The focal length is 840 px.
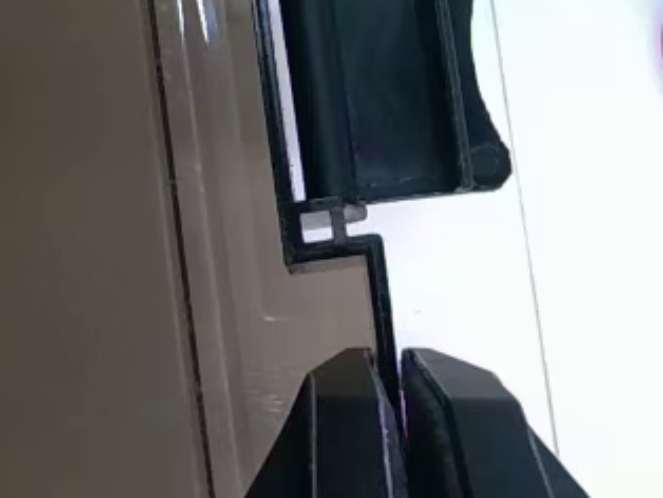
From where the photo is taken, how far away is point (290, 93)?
4.09 inches

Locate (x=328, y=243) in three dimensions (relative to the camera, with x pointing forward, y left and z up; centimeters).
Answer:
(10.3, 0.1, 0.1)

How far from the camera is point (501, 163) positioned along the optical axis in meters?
0.104

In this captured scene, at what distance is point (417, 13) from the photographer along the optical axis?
0.105 m

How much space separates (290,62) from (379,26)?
0.012 metres

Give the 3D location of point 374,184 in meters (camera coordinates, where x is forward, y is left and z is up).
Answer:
(0.100, -0.005, 0.007)

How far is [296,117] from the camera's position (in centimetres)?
10.2

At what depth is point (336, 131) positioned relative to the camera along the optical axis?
0.327 ft

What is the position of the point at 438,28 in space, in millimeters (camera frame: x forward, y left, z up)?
(102, -12, 26)

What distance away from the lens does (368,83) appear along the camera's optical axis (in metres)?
0.103

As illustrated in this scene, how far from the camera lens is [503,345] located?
0.276 m

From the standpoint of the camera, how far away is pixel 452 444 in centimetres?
7.1

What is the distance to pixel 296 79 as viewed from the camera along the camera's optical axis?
102mm
